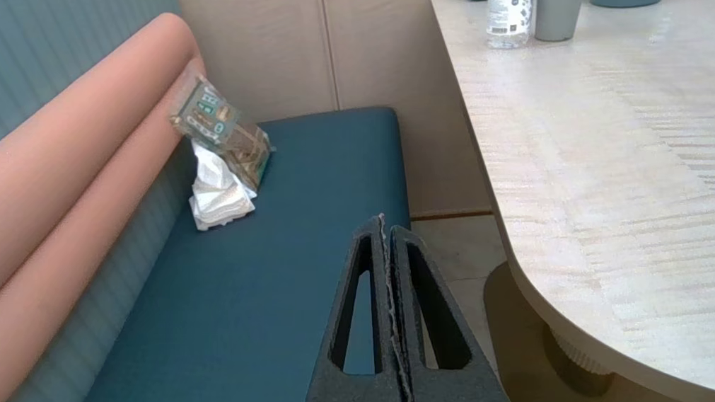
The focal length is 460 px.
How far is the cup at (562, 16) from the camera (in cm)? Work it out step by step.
True size ≈ 6.3 cm
Opposite edges: (536, 16), (577, 17)
Size in pixels = √((577 − 536)² + (17 − 16)²) = 41 px
Distance from the camera = focal length × true size ÷ size in pixels = 460 × 6.3 ÷ 41 = 70.7 cm
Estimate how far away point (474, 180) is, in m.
1.628
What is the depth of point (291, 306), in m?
0.803
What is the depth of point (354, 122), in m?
1.336
